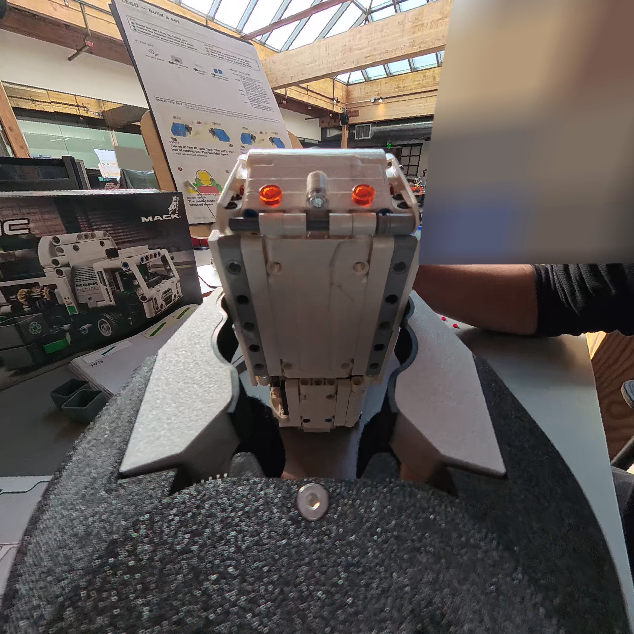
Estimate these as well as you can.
Prompt: Estimate, in the real 3D scene, the distance from the spot at (41,363) to the spot at (152,133). Answer in a sentence.
Response: distance from the spot at (41,363) to the spot at (152,133) is roughly 40.4 centimetres

Prompt: Does the spot at (169,559) fall at a range of less than 2.9 centimetres from the camera?
Response: No

Prompt: The spot at (4,182) and the spot at (152,133): which is further from the camera? Answer in a sentence.
Response: Between the spot at (152,133) and the spot at (4,182), the one that lies farther from the camera is the spot at (4,182).

